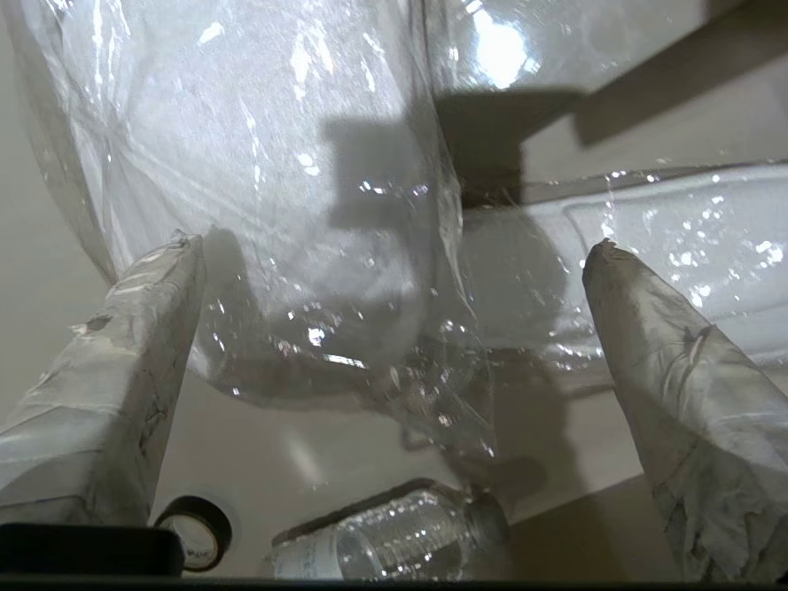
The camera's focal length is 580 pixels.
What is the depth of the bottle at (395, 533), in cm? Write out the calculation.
True size ≈ 14.6 cm
Opposite edges: (308, 533), (507, 533)
Apparent size = 507 − 308 = 199 px
Depth = focal length × true size / apparent size = 580 × 14.6 / 199 = 42.6 cm
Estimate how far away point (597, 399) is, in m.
0.384
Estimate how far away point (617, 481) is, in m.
0.398
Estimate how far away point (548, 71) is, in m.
0.329
